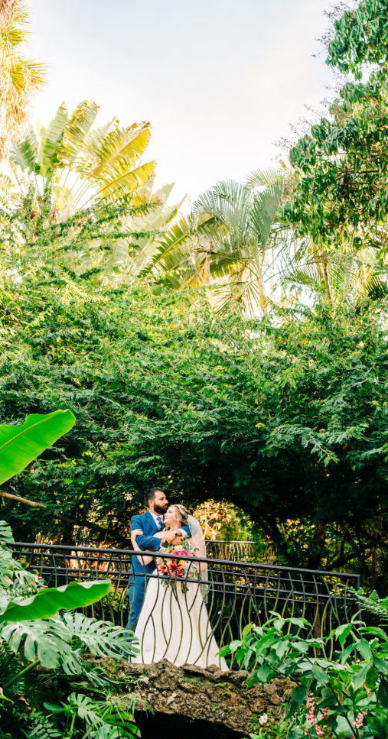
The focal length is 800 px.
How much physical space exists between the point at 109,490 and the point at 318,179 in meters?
5.81

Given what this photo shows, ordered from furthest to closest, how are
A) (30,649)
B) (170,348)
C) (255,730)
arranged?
(170,348)
(255,730)
(30,649)

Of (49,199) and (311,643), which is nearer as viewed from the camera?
(311,643)

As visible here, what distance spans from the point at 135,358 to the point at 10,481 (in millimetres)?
2904

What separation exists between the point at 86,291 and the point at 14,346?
1.81 m

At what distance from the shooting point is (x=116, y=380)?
12712mm

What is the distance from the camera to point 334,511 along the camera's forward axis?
481 inches

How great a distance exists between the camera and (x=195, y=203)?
2260 cm

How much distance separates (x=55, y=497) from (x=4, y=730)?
691 cm

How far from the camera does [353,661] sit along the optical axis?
289 inches

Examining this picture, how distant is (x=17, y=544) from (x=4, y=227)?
386 inches

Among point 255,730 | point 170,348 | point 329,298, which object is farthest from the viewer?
point 329,298

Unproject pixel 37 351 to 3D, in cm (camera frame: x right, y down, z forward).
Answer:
(-267, -30, 1345)

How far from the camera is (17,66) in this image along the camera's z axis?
721 inches

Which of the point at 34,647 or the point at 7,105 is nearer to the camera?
the point at 34,647

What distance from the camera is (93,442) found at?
42.5ft

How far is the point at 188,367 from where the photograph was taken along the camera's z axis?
12378 millimetres

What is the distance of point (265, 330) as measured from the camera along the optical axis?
12.3 m

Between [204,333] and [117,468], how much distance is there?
8.86 feet

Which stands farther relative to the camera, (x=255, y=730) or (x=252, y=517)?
(x=252, y=517)

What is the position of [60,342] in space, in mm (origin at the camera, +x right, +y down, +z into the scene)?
(-2358, -474, 14003)

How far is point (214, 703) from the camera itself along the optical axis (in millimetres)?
7212

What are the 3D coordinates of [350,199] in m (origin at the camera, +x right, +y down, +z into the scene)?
(2.42, -2.63, 12.48)
